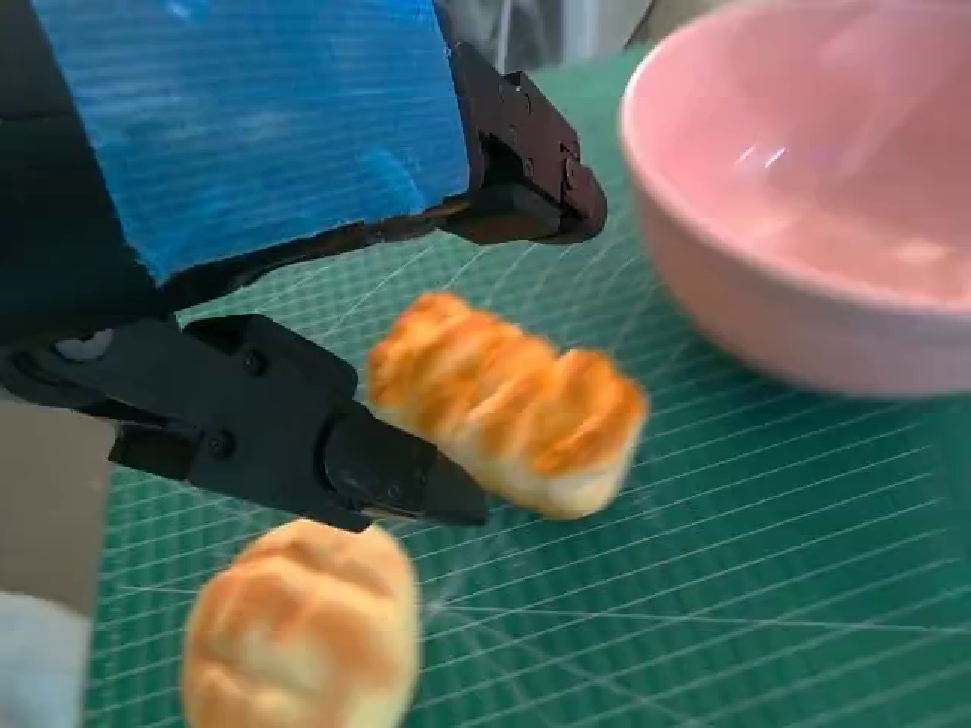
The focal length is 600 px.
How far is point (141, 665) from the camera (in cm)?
20.7
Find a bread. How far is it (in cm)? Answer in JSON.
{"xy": [301, 636], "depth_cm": 16.4}
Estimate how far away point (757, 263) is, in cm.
17.0
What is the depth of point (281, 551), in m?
0.18
